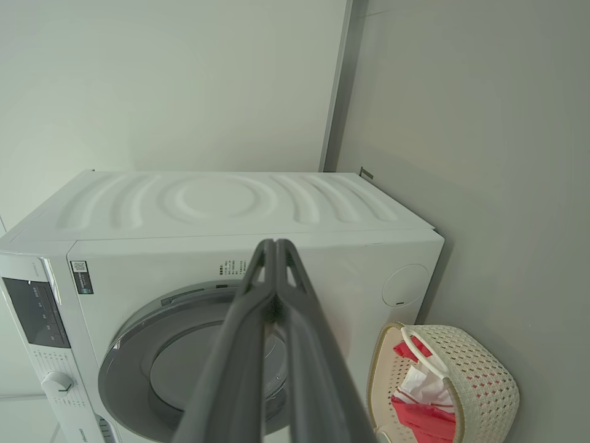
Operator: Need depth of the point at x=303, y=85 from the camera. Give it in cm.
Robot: around 92.2 cm
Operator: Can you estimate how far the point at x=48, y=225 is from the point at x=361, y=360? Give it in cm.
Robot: around 66.8 cm
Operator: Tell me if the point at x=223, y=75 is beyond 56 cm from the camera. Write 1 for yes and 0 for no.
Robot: 1
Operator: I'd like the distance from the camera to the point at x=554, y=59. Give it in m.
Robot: around 0.433 m
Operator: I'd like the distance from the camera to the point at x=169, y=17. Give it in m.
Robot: around 0.746 m
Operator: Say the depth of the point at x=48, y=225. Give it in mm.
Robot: around 446 mm
